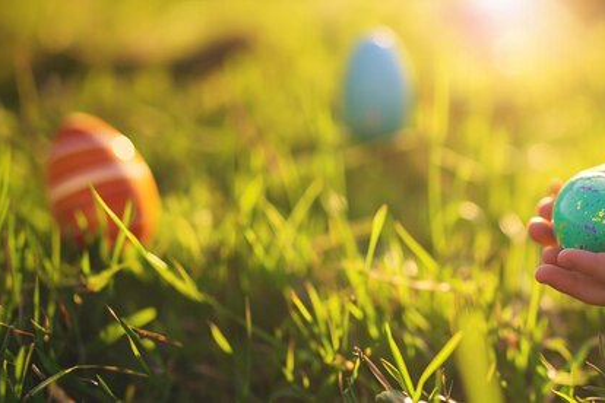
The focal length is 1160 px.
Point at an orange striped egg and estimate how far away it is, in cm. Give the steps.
Position in the image: (104, 174)
Endpoints: (62, 123), (142, 241)
Apparent span = √((142 − 62)² + (241 − 123)²) = 143 px
Actual span ≈ 6.2 cm
Depth = focal length × actual span ÷ apparent span = 1160 × 6.2 ÷ 143 = 50.3 cm
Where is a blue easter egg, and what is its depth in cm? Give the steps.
Position in the image: (376, 88)
Endpoints: (373, 139), (379, 29)
Apparent span = √((379 − 373)² + (139 − 29)²) = 110 px
Actual span ≈ 6.1 cm
Depth = focal length × actual span ÷ apparent span = 1160 × 6.1 ÷ 110 = 64.3 cm
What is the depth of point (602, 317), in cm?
47.8
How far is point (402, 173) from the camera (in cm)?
64.6
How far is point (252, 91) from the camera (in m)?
0.72
